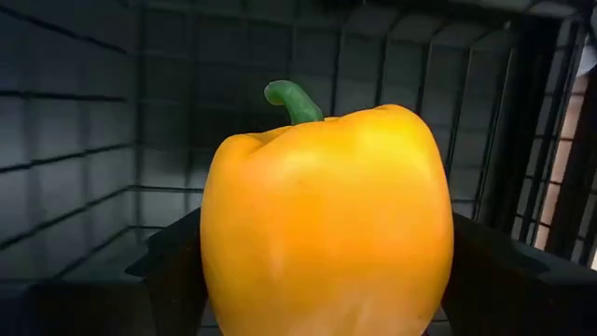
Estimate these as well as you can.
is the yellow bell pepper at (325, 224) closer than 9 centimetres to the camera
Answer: yes
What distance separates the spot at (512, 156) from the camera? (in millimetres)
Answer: 224
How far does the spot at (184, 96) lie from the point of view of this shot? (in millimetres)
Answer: 184
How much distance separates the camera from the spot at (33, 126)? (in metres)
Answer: 0.171
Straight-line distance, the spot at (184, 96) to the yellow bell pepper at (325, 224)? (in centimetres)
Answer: 15.0
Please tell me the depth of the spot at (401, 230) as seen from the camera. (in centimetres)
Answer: 7.1
